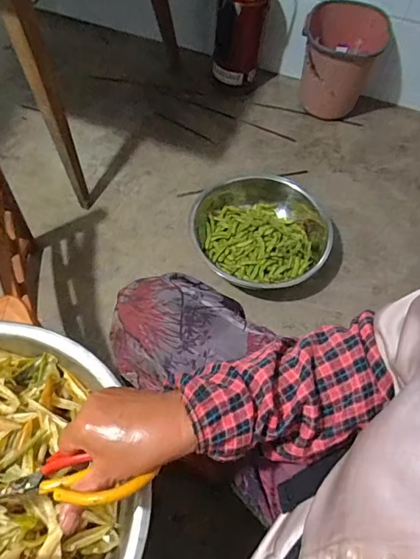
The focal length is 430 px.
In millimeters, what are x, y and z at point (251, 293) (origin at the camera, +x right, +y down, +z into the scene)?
(100, 35, 1055)

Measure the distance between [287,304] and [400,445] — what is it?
783 mm

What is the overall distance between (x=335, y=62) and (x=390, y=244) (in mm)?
554

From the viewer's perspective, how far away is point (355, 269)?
111.9 centimetres

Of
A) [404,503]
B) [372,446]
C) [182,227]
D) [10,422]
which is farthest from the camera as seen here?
[182,227]

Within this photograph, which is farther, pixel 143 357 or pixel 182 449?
pixel 143 357

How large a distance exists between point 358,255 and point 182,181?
520mm

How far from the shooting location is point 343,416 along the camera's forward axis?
38.6 centimetres

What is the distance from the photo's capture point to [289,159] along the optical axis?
1.32 m

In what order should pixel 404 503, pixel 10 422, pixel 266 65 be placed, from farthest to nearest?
pixel 266 65 > pixel 10 422 > pixel 404 503

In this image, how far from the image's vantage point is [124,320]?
0.47m

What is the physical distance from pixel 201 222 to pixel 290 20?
0.81 m

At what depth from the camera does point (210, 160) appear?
1277 millimetres

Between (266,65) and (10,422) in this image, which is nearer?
(10,422)

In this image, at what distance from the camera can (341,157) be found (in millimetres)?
1328

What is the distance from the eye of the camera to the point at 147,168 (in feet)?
4.04

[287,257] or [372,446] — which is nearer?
[372,446]

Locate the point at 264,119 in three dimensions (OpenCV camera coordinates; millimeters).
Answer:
(178, -525, 1419)

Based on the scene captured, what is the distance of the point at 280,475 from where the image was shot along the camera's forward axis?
1.492 ft

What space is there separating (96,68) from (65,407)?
1.18 metres

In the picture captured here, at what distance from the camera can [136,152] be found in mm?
1228

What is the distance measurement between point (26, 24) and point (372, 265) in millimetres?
939

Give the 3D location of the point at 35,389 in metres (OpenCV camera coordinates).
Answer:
(-0.192, 0.121, 0.478)
